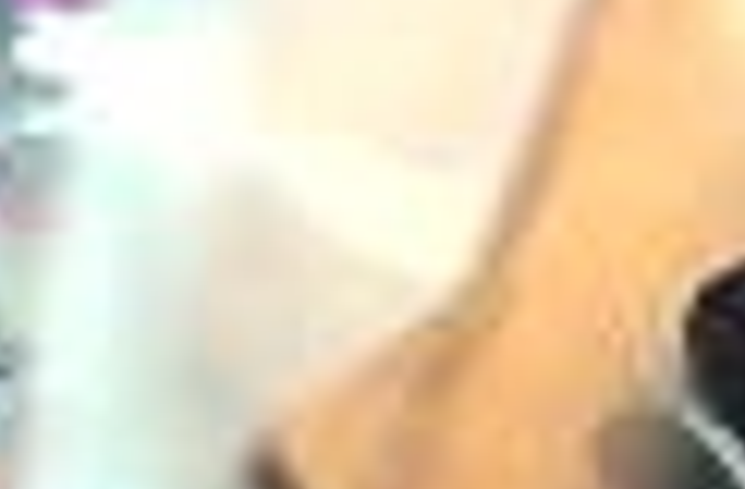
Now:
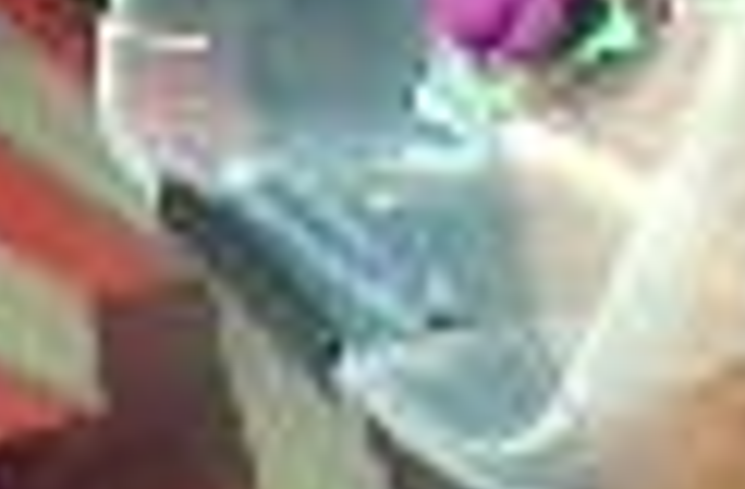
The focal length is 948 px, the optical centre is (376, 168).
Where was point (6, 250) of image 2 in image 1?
out of view
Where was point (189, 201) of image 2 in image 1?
out of view
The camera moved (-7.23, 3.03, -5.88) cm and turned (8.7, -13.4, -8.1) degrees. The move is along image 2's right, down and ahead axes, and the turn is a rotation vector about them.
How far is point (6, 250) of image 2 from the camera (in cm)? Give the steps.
Match in image 1: out of view, so can't triangulate
Estimated depth ~ 179.9 cm
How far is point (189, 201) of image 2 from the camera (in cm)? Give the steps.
Match in image 1: out of view, so can't triangulate
Estimated depth ~ 34.3 cm
